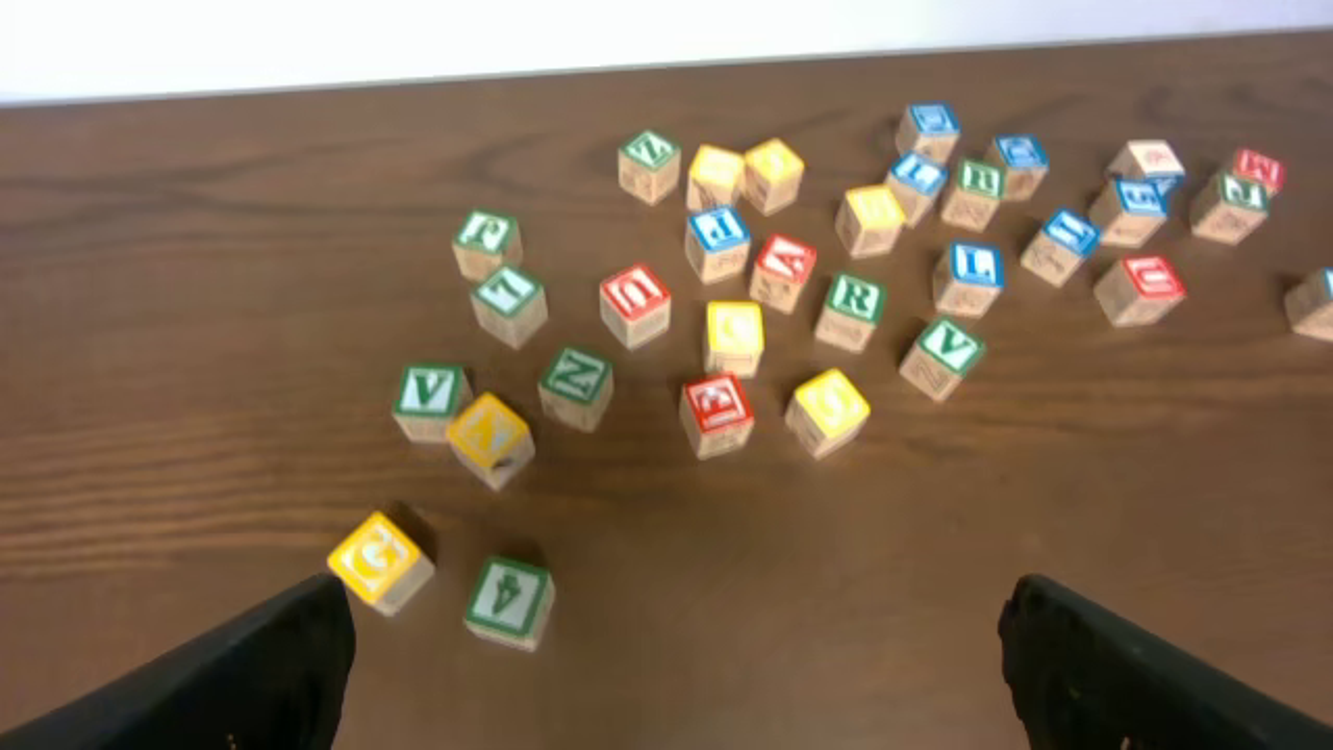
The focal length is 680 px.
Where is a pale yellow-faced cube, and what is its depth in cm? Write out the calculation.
Location: (825, 409)
Edges: (797, 434), (857, 389)
Span in pixels = √((857 − 797)² + (434 − 389)²) = 75 px
True span ≈ 3.9 cm
Distance = focal length × true span / span in pixels = 680 × 3.9 / 75 = 35.4 cm
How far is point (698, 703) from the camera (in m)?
0.30
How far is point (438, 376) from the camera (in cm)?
34.6
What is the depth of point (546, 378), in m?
0.35
